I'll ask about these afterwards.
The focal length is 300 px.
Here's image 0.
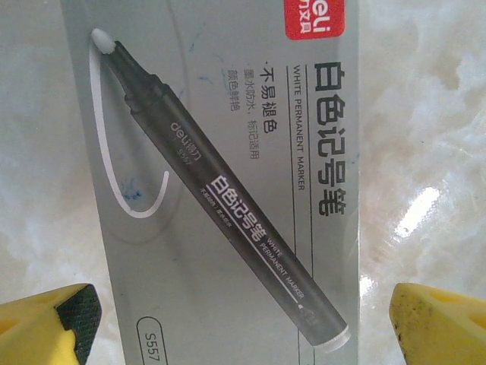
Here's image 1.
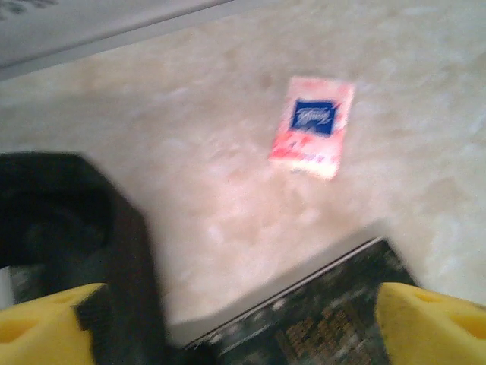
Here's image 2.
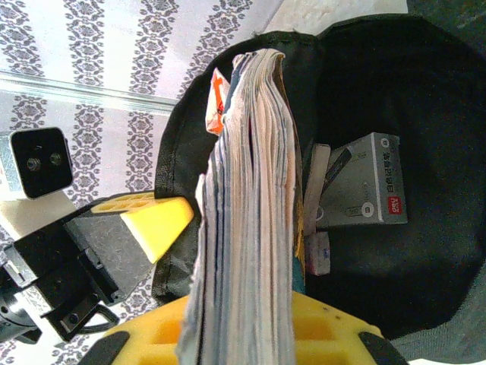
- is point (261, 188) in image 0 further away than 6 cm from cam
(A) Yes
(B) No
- A
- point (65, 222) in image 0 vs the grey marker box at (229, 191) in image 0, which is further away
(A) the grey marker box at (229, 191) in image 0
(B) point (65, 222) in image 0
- B
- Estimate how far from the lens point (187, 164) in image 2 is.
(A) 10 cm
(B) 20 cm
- B
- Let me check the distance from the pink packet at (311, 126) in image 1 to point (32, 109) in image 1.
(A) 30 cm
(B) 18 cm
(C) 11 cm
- A
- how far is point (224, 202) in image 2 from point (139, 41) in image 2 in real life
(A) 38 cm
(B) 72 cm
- B
